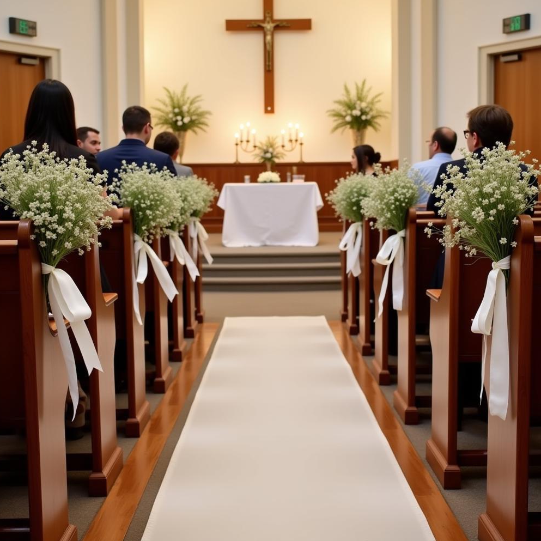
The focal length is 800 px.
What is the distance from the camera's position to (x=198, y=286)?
277 inches

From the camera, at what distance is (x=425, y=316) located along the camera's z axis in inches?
171

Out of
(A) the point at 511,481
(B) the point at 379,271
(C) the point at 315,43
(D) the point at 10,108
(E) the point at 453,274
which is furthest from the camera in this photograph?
(C) the point at 315,43

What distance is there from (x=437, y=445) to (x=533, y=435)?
0.68 m

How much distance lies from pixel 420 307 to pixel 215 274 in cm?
477

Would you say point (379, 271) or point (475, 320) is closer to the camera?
point (475, 320)

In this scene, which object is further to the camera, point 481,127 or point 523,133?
point 523,133

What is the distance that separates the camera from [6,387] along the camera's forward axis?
8.17ft

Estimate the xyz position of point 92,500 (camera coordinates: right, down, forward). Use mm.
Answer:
(-669, 865, 3010)

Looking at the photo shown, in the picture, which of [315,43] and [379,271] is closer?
[379,271]

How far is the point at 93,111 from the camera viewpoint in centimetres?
994

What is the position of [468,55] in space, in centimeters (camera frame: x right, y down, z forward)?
(241, -261, 971)

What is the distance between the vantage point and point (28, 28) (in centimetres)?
865

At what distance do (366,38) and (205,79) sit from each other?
2686 mm

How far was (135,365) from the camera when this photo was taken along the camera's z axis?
3.93 metres

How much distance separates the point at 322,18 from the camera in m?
12.9

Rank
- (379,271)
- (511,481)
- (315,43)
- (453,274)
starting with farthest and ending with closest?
(315,43)
(379,271)
(453,274)
(511,481)

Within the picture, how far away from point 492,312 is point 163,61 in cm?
1133

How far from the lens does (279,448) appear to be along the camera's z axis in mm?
3541

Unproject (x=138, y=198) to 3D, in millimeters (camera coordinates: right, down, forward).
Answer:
(-669, -366, 4035)

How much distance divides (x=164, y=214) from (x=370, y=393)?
1.54 metres

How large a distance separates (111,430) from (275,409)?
1.09 metres

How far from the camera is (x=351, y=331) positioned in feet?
20.5
